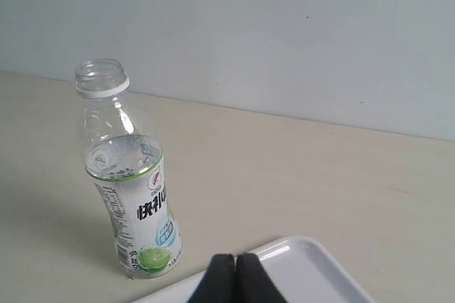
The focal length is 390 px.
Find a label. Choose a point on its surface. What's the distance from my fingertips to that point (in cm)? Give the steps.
Where the fingertips would meet: at (236, 285), depth: about 12.0 cm
Label: at (145, 227), depth: about 37.6 cm
Forward = object depth - fingertip depth = 37.6 - 12.0 = 25.6 cm
Right of the fingertips: about -8.4 cm
Down from the fingertips: about 1.6 cm
Total distance = sqrt(forward^2 + right^2 + down^2) = sqrt(25.6^2 + (-8.4)^2 + 1.6^2) = 27.0 cm
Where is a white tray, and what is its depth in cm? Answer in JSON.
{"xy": [317, 288], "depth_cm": 38.8}
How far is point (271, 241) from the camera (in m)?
0.439
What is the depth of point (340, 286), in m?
0.387
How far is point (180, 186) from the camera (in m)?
0.527
